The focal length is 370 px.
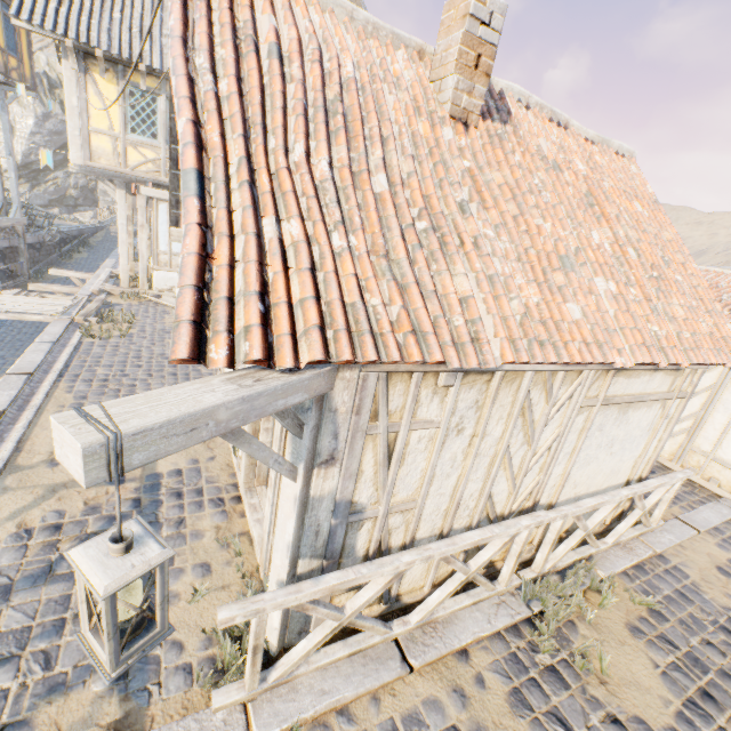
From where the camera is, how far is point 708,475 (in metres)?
7.82

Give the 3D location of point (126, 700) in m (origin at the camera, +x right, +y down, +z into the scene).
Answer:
(-1.89, 2.64, 2.88)

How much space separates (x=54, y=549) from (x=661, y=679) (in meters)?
6.58

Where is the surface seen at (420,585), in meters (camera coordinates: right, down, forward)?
(0.62, 2.46, 4.09)

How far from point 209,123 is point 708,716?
6.90 m

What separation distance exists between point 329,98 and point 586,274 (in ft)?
11.1

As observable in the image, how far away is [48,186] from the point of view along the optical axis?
139 feet

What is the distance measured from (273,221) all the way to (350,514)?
2378mm

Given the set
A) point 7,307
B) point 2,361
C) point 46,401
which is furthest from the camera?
point 2,361

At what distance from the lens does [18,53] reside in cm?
1650

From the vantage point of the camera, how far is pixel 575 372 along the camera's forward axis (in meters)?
3.79

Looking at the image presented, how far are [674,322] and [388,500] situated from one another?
4508 mm

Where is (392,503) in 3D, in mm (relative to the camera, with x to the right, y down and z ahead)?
(243, 1248, 3314)

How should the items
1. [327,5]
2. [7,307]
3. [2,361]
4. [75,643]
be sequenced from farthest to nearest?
[2,361]
[7,307]
[327,5]
[75,643]

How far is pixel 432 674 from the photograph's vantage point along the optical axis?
3.47 m

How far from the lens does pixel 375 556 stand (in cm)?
346

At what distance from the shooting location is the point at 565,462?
176 inches

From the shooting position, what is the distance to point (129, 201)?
1446 centimetres

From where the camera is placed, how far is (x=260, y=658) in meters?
2.81

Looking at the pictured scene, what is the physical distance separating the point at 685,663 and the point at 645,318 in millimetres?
3920

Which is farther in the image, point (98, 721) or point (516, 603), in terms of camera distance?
point (516, 603)

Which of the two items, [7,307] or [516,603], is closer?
[516,603]

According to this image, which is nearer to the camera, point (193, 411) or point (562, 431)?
point (193, 411)
